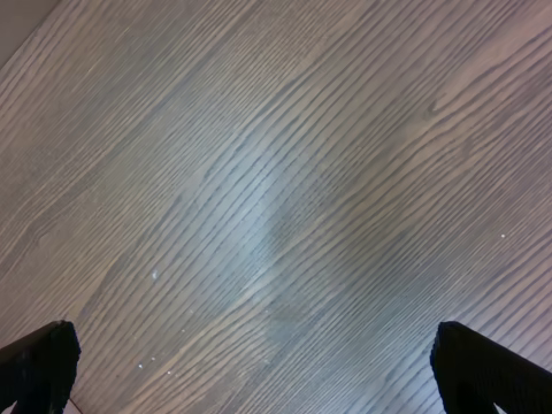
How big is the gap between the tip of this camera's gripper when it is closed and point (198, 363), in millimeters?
348

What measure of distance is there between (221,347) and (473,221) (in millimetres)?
291

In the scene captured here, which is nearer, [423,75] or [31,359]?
[31,359]

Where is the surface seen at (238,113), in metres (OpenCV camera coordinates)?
(-0.041, -0.100, 0.395)

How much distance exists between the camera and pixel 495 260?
0.385 m

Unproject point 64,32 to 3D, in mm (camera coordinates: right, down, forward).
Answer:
(-239, -198, 403)

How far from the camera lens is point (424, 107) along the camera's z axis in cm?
38.5

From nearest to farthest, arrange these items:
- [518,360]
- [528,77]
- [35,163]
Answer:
[518,360], [528,77], [35,163]

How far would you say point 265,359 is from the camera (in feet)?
1.312

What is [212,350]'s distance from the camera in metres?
0.403

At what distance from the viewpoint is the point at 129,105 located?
40.1 centimetres

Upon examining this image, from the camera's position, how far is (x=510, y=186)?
1.256ft

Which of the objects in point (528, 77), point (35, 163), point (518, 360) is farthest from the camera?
point (35, 163)

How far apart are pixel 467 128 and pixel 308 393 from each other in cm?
31.8

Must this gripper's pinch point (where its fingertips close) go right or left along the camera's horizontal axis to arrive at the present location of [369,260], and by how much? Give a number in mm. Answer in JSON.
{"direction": "right", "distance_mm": 102}

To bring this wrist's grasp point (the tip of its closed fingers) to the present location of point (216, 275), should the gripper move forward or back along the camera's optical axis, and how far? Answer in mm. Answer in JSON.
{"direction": "forward", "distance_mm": 306}

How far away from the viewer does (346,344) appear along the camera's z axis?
0.395 meters

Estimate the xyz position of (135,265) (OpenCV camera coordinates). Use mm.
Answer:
(-157, 65, 405)

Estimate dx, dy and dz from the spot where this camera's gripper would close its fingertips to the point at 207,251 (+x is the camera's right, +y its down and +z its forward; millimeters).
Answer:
(-68, 13, 306)

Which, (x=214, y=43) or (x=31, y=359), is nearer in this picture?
(x=31, y=359)

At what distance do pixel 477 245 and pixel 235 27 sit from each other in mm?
336

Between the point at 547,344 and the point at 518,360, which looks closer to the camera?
the point at 518,360

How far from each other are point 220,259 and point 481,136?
293 millimetres

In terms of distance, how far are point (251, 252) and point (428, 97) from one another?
0.240 metres

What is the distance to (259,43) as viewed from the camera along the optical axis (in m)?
0.392

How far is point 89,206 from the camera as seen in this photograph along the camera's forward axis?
0.406 metres

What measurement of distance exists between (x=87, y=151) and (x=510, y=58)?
1.475 feet
